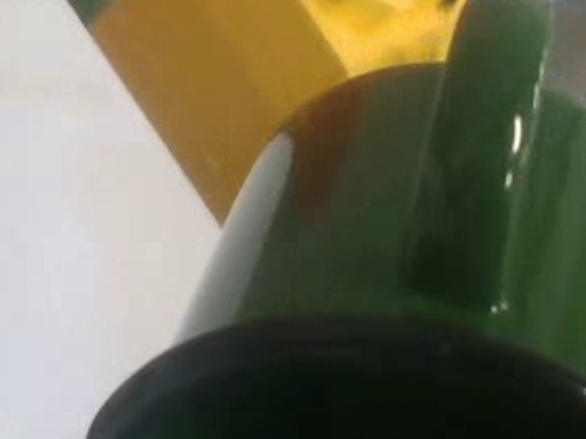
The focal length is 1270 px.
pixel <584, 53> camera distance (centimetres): 224
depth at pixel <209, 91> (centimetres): 98
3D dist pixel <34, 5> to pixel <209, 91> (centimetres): 38
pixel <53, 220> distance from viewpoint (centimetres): 55
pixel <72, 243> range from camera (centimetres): 55
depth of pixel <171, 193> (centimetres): 60
